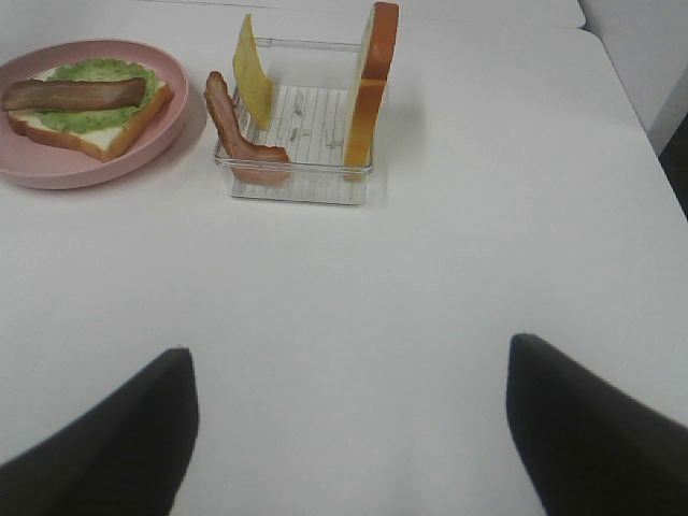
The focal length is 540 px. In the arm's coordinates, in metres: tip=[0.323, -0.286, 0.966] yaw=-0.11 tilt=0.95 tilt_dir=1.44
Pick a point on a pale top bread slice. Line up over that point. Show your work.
Pale top bread slice: pixel (376, 53)
Going straight down, the gripper lands at: (322, 515)
Offset right in the image ~ 0.036 m
Offset up in the image ~ 0.303 m
Image right, in the arm's axes = (cos(yaw), sin(yaw)) = (cos(-0.11), sin(-0.11)) = (0.994, -0.110)
Image up, in the arm's axes = (-sin(yaw), cos(yaw)) = (0.110, 0.994)
Move = offset right * image right + offset up * image up = 0.036 * (0.994, -0.110) + 0.303 * (0.110, 0.994) = (0.069, 0.297) m
Goal = tip + move = (0.323, -0.286) + (0.069, 0.297) = (0.392, 0.011) m
Distance to move = sqrt(0.069**2 + 0.297**2) = 0.305 m
Lined up before moving (within 0.02 m)? 0.305 >= 0.02, so no
